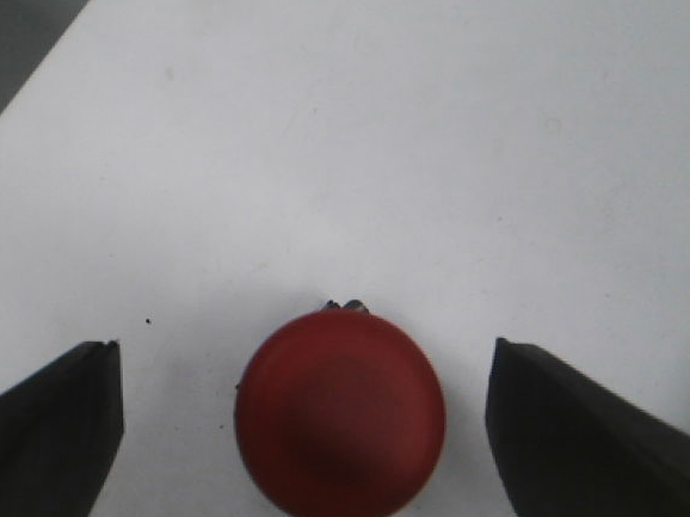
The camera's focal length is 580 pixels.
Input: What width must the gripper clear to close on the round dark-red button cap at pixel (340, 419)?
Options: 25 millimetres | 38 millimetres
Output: 38 millimetres
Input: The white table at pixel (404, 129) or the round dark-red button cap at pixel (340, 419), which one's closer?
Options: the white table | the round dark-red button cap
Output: the round dark-red button cap
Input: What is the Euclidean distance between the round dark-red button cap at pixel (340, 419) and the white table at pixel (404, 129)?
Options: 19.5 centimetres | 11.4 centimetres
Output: 11.4 centimetres
